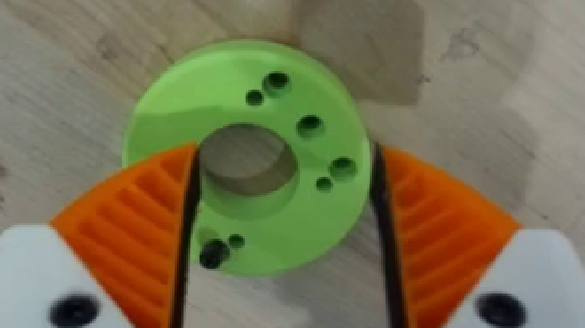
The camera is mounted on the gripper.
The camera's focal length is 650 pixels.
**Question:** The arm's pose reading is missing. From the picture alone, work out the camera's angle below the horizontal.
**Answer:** 65 degrees

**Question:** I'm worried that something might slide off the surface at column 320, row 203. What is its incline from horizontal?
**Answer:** 2 degrees

